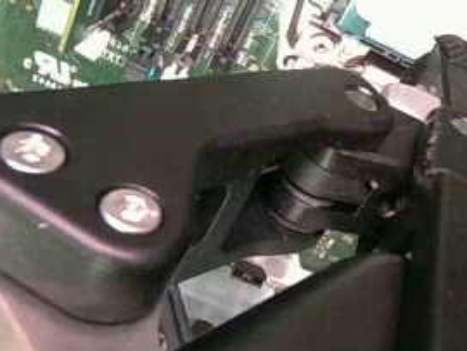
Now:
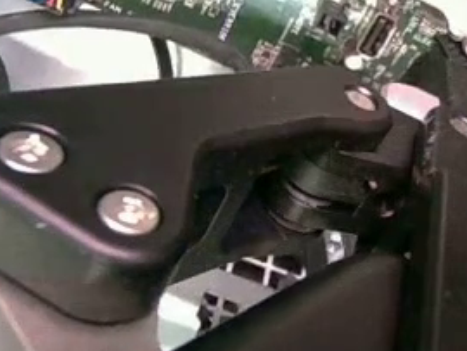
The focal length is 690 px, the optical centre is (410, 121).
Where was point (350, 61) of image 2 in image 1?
hidden
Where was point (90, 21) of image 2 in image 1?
hidden
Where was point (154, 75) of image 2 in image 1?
hidden
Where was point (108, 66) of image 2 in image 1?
hidden
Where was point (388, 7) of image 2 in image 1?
hidden
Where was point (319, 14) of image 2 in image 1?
hidden
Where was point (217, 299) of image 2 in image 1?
out of view
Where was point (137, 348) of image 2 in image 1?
on the gripper
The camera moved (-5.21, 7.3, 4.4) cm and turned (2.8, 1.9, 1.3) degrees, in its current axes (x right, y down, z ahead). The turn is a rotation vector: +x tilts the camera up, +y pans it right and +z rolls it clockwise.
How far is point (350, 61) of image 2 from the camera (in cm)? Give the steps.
In image 1: hidden, so can't triangulate
Depth by eye ≈ 19.4 cm
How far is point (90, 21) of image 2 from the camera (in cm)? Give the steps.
In image 1: hidden, so can't triangulate
Depth by eye ≈ 18.7 cm
